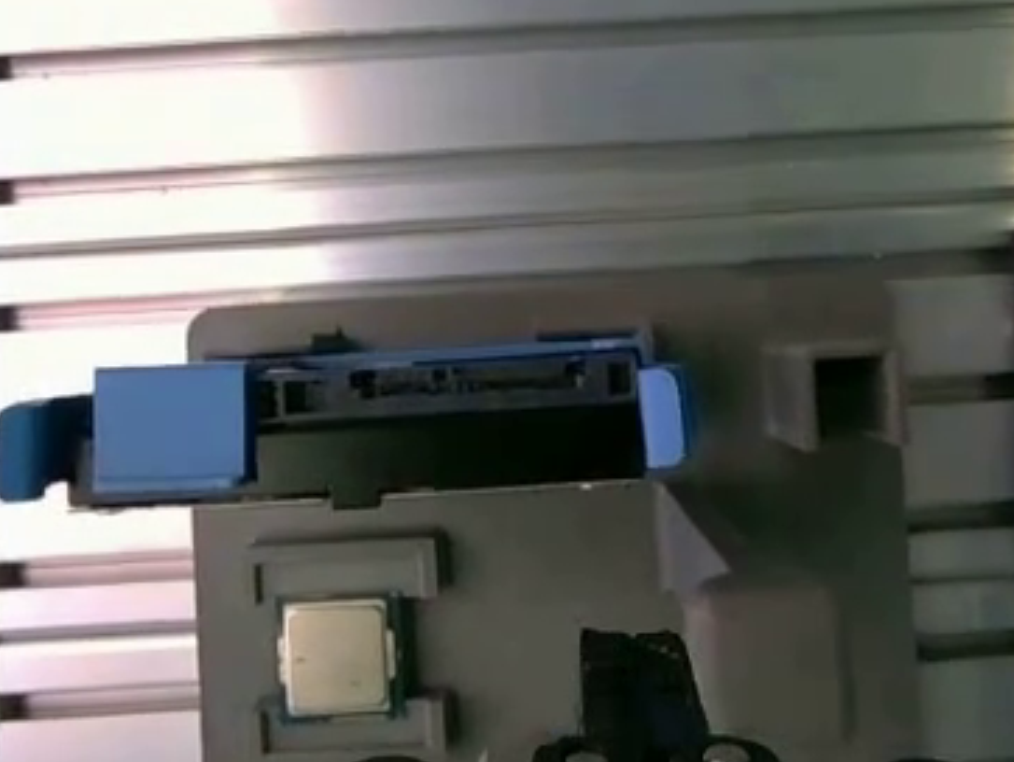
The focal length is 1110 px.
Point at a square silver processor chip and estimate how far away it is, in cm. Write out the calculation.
Position in the image: (334, 648)
Endpoints: (332, 600), (342, 714)
Size in pixels = √((342 - 332)² + (714 - 600)²) = 114 px
Physical size ≈ 3.3 cm
Distance = focal length · physical size / size in pixels = 1110 · 3.3 / 114 = 32.1 cm
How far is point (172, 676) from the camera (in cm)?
33.7
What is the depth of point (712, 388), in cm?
34.2
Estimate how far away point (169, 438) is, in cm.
18.7
